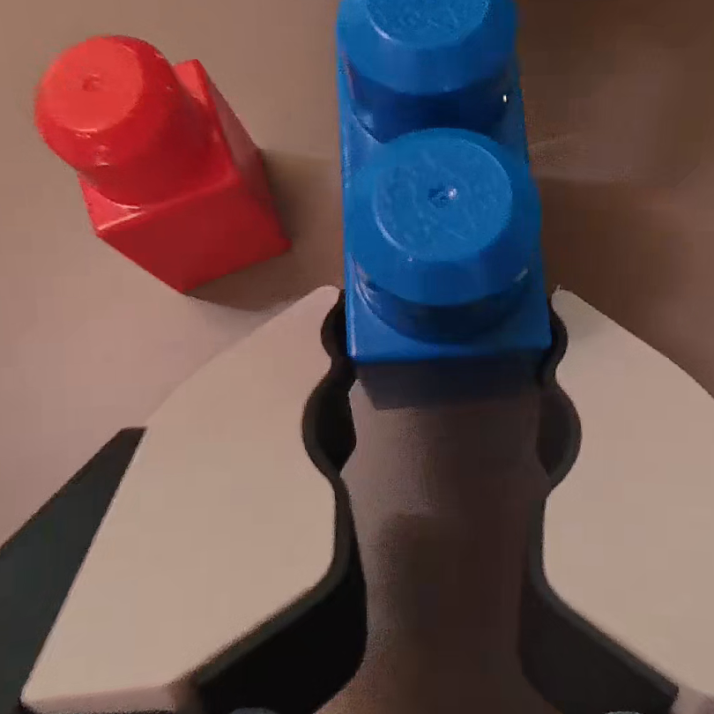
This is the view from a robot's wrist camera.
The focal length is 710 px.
the blue two-stud block at pixel (x=432, y=203) camera range (cm) = 9.4
closest between the surface at (x=558, y=140) and the surface at (x=442, y=398) = surface at (x=442, y=398)
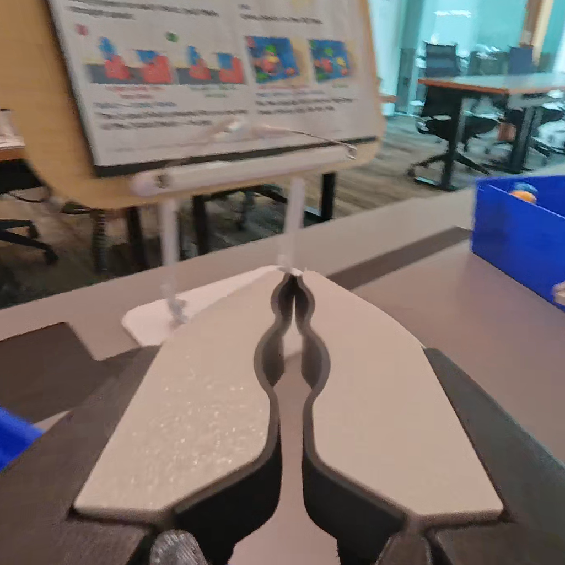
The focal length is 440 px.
the surface at (x=184, y=267) camera range (cm) = 58.7
closest between the surface at (x=267, y=283) and the surface at (x=514, y=424) = surface at (x=514, y=424)
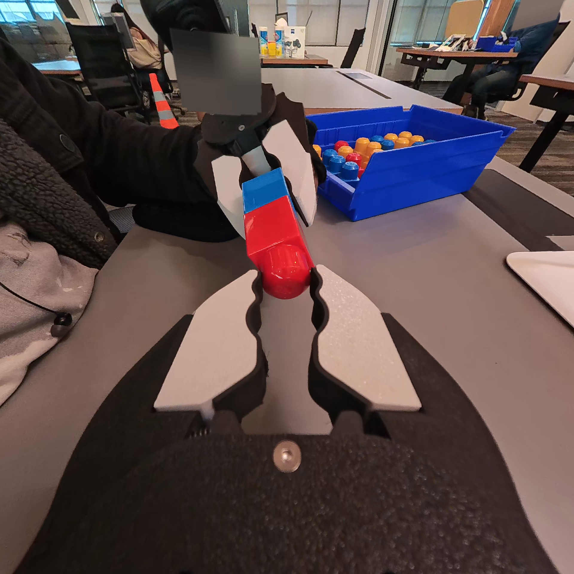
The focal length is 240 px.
the blue plastic bin at pixel (x=435, y=183) camera range (cm) = 38.8
closest between the round stud at pixel (x=286, y=274) and the dark sleeve at pixel (x=124, y=155) = round stud
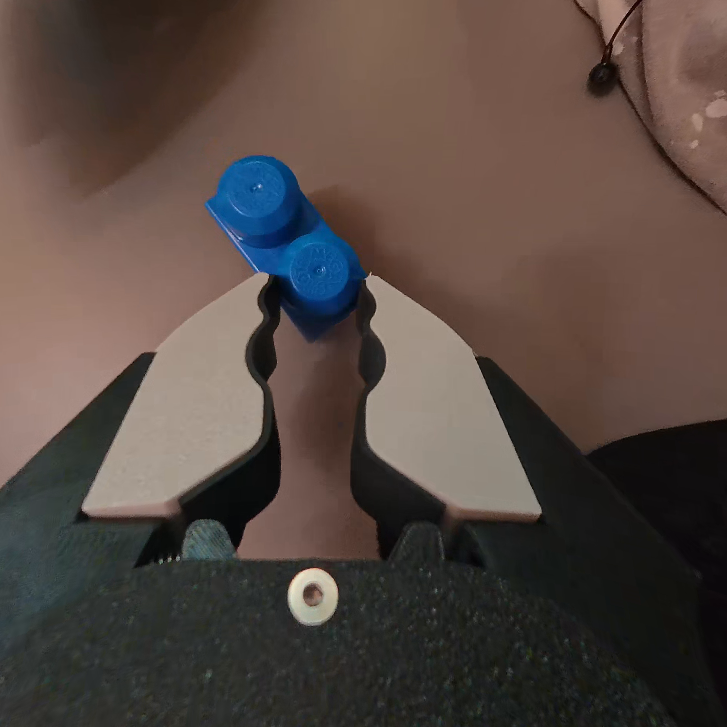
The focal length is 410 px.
the blue two-stud mega block at pixel (x=281, y=230) camera range (cm) = 12.8
closest between the surface at (x=677, y=713) and the surface at (x=397, y=120) = surface at (x=677, y=713)
